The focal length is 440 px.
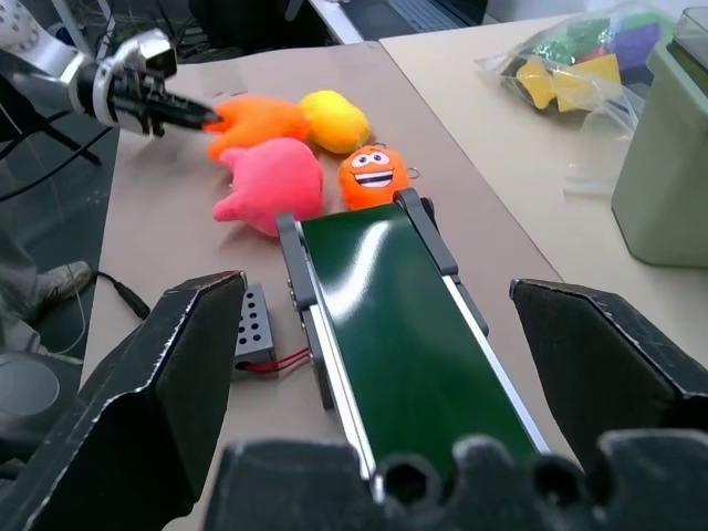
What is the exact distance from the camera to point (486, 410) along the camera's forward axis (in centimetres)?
23.3

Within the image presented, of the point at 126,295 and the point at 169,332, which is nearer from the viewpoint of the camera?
the point at 169,332

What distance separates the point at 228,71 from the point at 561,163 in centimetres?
46.4

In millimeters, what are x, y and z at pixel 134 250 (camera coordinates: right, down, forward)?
(-194, -13, 398)

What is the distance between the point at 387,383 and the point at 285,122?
1.079 ft

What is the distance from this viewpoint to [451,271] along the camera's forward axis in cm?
30.5

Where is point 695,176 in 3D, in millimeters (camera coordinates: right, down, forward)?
(243, -61, 301)

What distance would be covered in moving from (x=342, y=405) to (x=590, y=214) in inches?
13.11

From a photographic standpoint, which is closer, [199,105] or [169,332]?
[169,332]

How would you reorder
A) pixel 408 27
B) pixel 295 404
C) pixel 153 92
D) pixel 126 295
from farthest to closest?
pixel 408 27
pixel 153 92
pixel 126 295
pixel 295 404

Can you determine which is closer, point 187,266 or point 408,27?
point 187,266

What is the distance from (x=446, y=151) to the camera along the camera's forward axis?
502 millimetres

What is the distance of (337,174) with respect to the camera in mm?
426

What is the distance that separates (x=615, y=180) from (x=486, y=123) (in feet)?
0.547

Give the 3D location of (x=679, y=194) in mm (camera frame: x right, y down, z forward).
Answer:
(244, -51, 315)

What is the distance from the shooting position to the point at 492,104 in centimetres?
57.4

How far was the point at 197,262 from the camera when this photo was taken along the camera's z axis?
387 millimetres

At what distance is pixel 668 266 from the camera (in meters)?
0.380

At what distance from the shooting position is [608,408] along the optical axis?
69 mm

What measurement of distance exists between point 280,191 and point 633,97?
39.2cm

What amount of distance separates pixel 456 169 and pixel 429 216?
0.475 feet

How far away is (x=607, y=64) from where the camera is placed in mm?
499

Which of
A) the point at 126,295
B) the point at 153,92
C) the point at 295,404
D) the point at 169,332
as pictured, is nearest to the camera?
the point at 169,332
